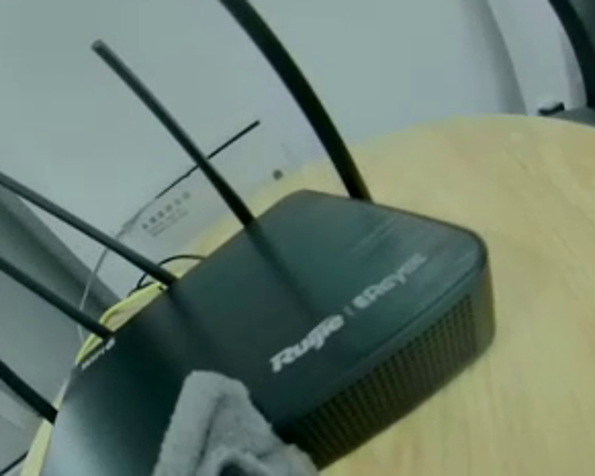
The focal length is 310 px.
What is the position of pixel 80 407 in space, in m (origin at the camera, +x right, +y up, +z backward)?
(-0.136, -0.107, -0.143)

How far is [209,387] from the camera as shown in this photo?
9.5 cm

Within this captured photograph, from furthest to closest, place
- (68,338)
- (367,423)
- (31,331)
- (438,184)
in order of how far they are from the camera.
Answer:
(68,338)
(31,331)
(438,184)
(367,423)

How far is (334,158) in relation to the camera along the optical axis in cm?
20.6

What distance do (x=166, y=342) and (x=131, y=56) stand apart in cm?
47.0

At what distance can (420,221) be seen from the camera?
5.62 inches

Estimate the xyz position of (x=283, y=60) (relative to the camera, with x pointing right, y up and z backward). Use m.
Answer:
(-0.003, 0.102, -0.179)

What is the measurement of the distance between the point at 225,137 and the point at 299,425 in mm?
481

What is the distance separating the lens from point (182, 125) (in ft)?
1.568

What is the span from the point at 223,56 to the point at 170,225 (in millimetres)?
287

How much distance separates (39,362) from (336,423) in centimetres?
51.8

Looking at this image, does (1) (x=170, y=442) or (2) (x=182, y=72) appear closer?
(1) (x=170, y=442)

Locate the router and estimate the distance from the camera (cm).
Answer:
(315, 319), 12.2 cm

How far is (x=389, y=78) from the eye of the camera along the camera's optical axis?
545 millimetres

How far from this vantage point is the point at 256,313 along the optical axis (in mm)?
143

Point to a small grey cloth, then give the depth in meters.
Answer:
[213,458], 0.075 meters

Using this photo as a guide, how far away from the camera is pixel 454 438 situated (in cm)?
10.1

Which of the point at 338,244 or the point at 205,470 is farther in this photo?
the point at 338,244

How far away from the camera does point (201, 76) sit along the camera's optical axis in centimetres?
46.5
